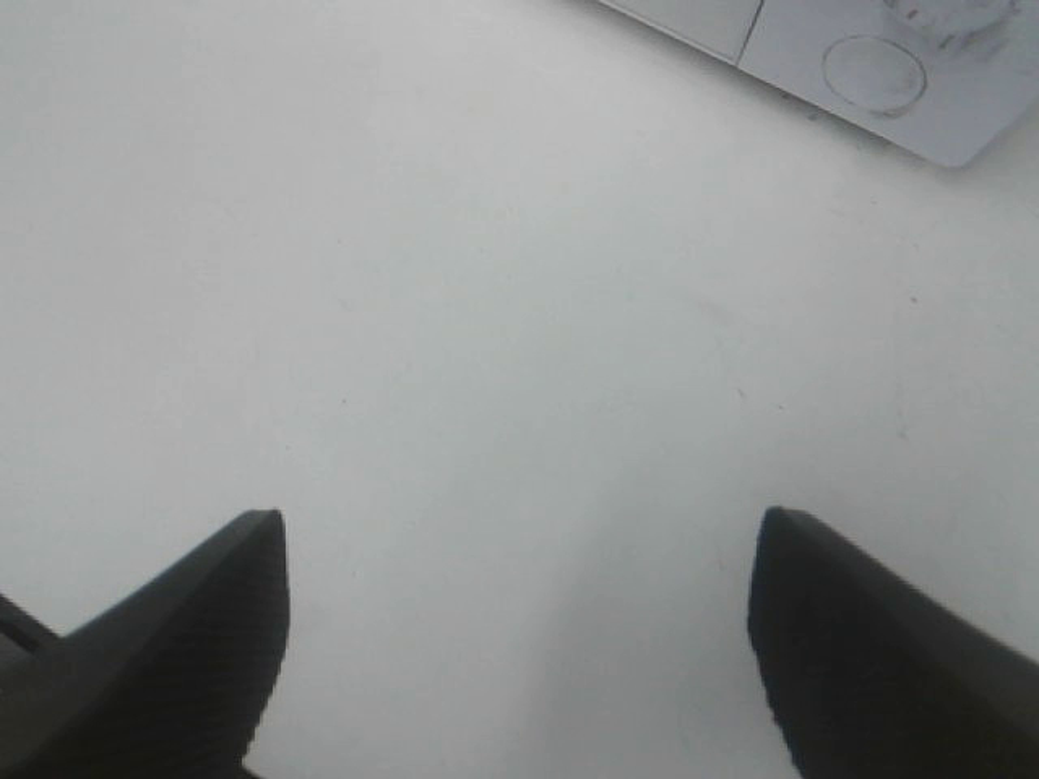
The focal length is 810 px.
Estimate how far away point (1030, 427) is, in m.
0.306
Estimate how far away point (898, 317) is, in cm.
31.8
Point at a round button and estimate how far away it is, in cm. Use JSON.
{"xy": [874, 72], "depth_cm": 29.0}
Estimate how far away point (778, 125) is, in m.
0.340
